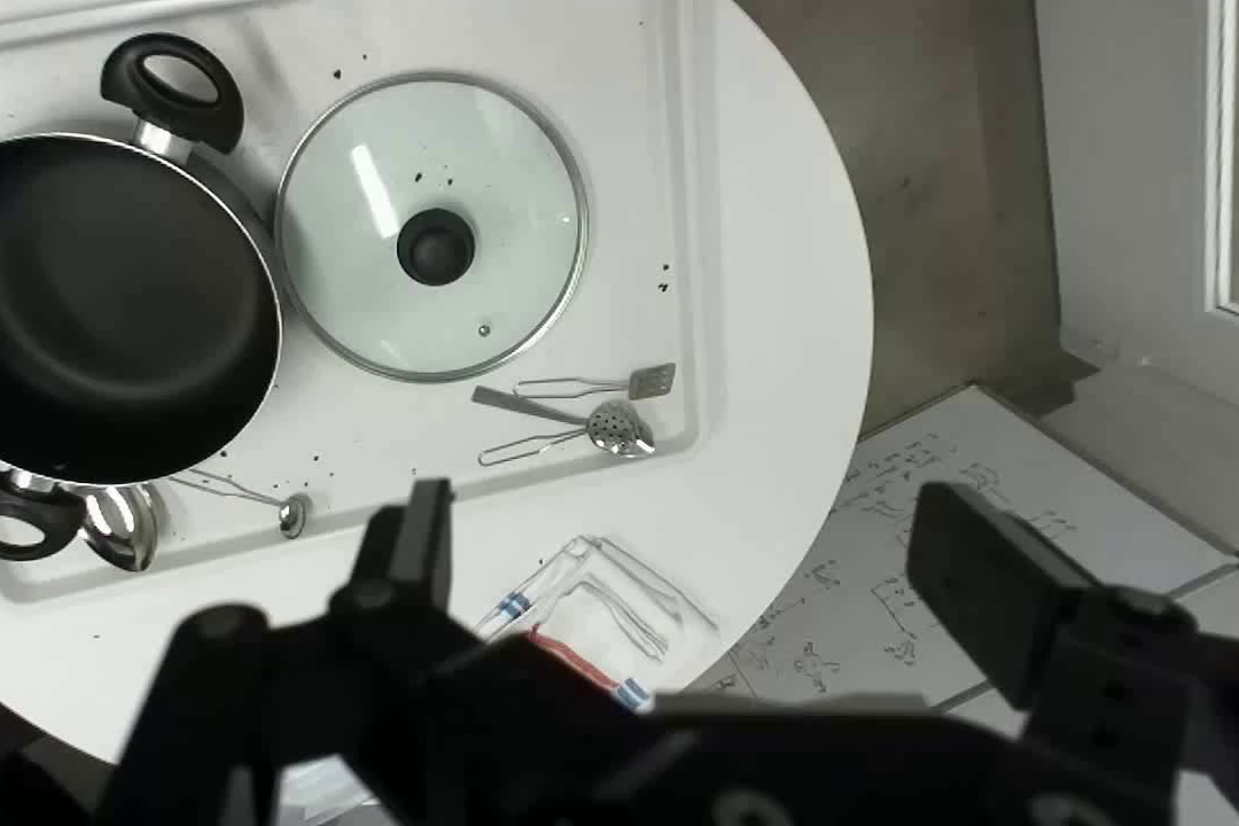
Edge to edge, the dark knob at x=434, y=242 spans 2.4 inches.
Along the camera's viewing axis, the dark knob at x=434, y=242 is 24.4 inches out.
